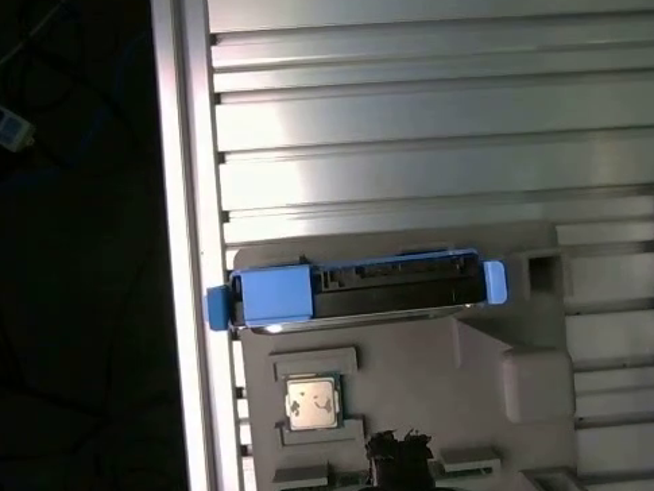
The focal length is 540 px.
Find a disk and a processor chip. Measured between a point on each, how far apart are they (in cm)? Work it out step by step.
Disk: pixel (362, 290), depth ≈ 20.5 cm
Processor chip: pixel (312, 405), depth ≈ 33.9 cm
Difference across the image ≈ 8.5 cm
Depth difference = 33.9 - 20.5 = 13.4 cm
Straight-line distance = sqrt(difference across the image^2 + depth difference^2) = sqrt(8.5^2 + 13.4^2) = 15.9 cm
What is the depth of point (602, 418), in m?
0.366
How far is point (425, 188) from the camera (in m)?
0.358
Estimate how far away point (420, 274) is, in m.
0.206
